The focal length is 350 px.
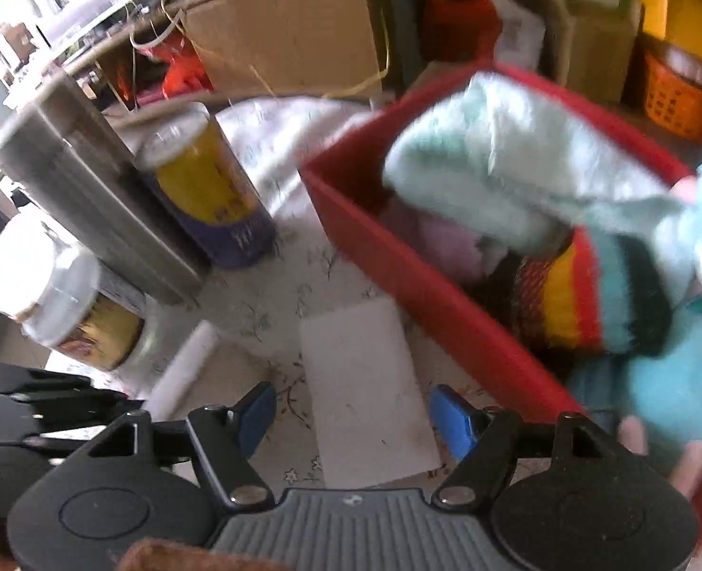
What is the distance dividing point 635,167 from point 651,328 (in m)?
0.094

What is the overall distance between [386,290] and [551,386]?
11.9 cm

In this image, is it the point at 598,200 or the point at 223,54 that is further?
the point at 223,54

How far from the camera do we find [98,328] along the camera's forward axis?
7.42 inches

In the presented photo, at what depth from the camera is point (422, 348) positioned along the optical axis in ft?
0.633

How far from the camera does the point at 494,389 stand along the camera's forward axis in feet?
0.511

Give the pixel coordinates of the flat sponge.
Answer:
[367, 396]

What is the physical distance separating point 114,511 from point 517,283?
15.3 centimetres

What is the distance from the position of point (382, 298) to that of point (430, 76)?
29.8 cm

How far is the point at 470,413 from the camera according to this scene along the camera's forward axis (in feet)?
0.313

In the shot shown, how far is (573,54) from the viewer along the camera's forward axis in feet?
1.264

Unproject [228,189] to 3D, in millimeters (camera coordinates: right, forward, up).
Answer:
(-71, 193, 57)

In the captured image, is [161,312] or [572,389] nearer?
[572,389]

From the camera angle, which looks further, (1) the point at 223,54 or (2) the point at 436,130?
(1) the point at 223,54

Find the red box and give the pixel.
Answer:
(426, 301)

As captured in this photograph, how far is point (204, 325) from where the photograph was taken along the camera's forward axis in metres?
0.160

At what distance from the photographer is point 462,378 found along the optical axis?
0.179m

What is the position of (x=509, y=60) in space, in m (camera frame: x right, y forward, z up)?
(0.255, 0.453, 0.371)

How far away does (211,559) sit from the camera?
3.4 cm
